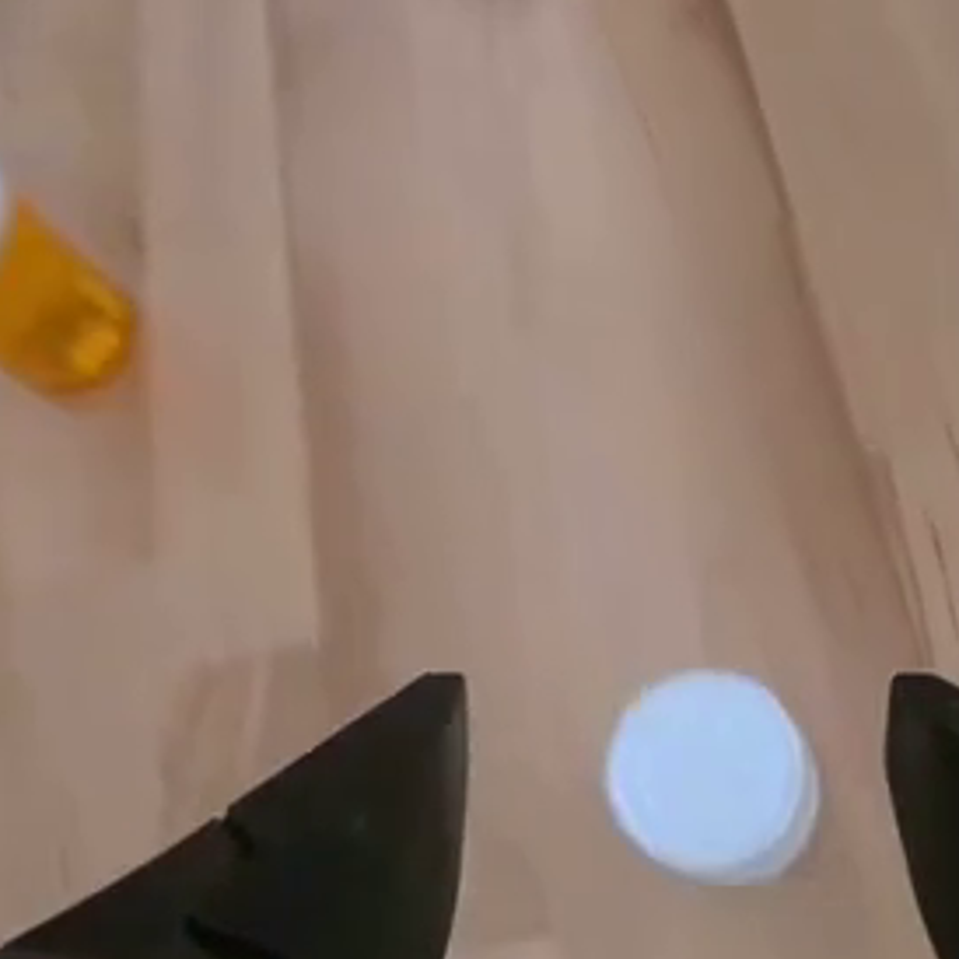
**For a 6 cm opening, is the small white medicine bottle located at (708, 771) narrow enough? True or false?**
True.

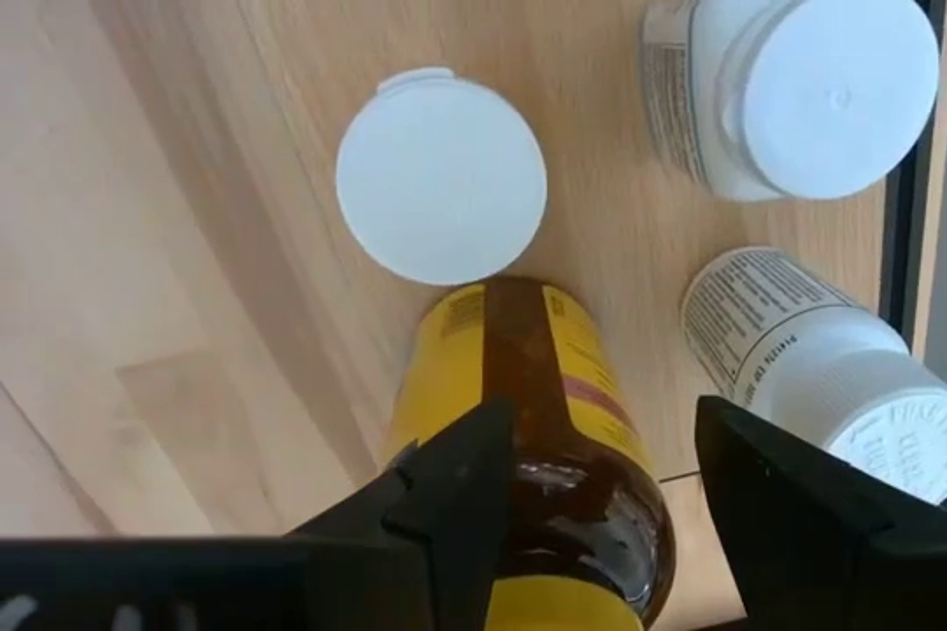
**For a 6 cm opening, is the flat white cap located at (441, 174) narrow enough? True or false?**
True.

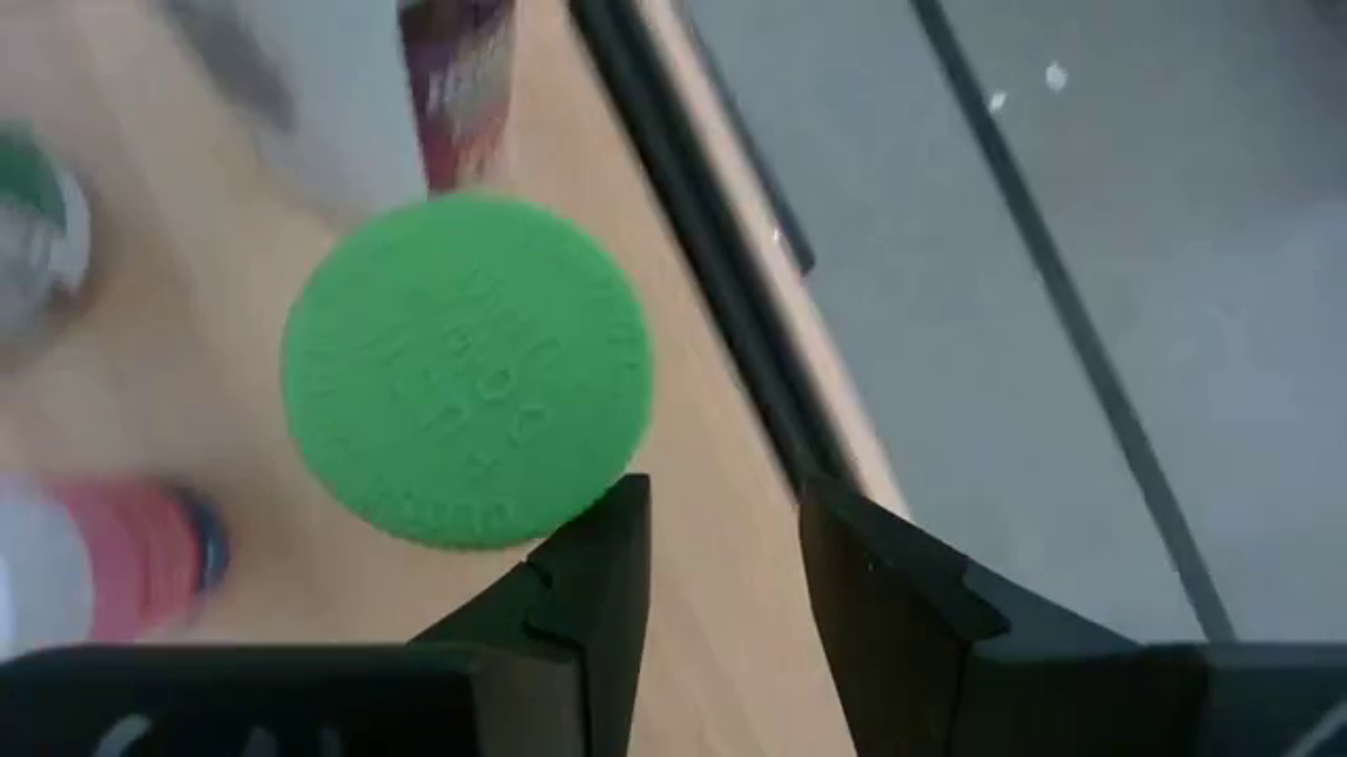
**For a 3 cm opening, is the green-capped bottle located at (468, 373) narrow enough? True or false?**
False.

